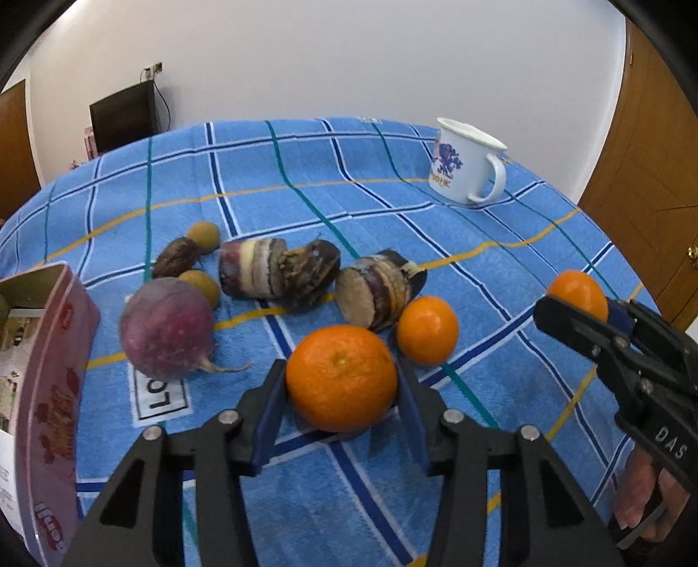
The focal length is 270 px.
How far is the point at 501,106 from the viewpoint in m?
0.795

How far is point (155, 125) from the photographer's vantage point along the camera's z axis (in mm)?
1031

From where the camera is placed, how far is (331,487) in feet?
0.305

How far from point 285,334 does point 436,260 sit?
5.40 inches

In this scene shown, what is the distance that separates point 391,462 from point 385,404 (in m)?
0.034

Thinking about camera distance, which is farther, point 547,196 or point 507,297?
point 547,196

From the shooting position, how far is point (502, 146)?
253mm

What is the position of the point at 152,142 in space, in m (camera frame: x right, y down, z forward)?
(-0.231, -0.189, 0.220)

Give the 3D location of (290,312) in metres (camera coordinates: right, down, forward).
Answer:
(-0.030, 0.008, 0.156)

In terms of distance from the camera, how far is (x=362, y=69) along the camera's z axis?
84.4 centimetres

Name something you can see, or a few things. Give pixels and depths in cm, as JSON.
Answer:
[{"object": "sliced dark root", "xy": [380, 288], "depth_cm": 13.6}, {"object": "blue checked cloth", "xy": [349, 175], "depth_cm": 30.8}]

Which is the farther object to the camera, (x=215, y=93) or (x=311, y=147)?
(x=215, y=93)

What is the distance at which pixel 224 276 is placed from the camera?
0.139m

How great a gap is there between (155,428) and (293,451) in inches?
2.41

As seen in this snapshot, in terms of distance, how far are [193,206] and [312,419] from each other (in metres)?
0.225

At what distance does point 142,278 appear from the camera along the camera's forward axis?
15.8 centimetres

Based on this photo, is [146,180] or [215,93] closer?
[146,180]

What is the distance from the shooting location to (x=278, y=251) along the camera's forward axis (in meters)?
0.146
